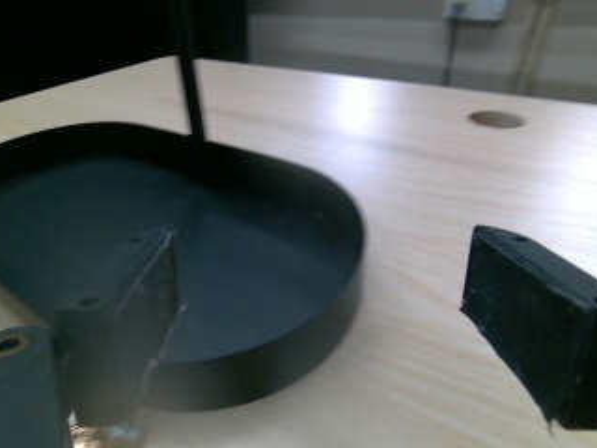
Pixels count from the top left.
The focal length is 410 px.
Give the pixel coordinates of the tray wall. (x=329, y=316)
Can you tell how far the surface at (x=536, y=381) is from the camera? In centimeters, please. No need to be exact. Spell it out. Eight centimetres.
